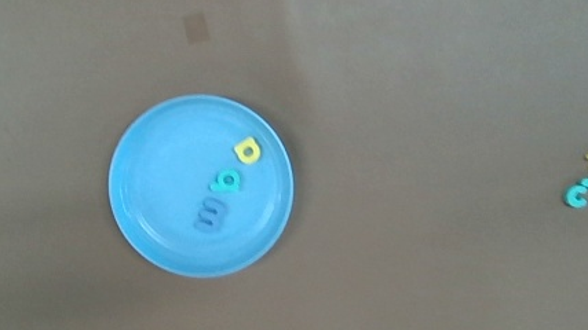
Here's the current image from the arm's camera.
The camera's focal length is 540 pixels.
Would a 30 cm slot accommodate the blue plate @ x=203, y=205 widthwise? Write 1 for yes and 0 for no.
1
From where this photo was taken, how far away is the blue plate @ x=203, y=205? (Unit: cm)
About 59.6 cm
